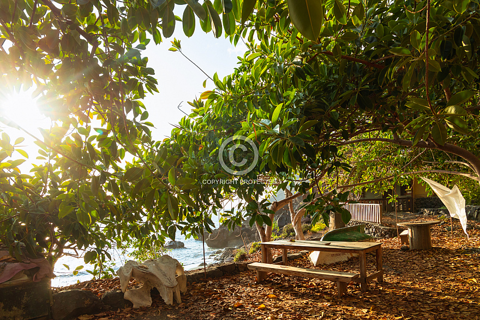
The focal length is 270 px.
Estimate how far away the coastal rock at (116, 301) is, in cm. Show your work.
Endpoints: (102, 303), (132, 303)
Actual span: about 36.7 cm
Span in pixels = 132 - 102 = 30 px
Depth = focal length * actual span / span in pixels = 270 * 36.7 / 30 = 330.3 cm
